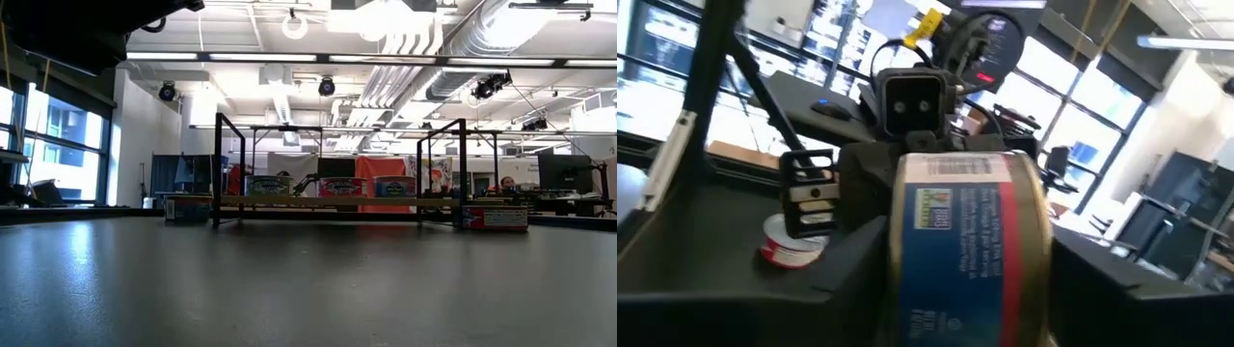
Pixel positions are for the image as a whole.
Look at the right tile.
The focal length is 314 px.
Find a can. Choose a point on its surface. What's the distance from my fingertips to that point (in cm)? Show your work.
Where the fingertips would meet: at (961, 228), depth ≈ 10.9 cm
Can: at (903, 260), depth ≈ 8.2 cm
Ahead = object depth − fingertip depth = 8.2 − 10.9 = -2.7 cm
Right of the fingertips ≈ -1.8 cm
Down from the fingertips ≈ 0.4 cm
Distance = √(ahead² + right² + down²) = √((-2.7)² + (-1.8)² + 0.4²) = 3.3 cm
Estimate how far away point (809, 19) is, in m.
2.89
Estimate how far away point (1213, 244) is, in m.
2.93
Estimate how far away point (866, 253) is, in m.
0.08
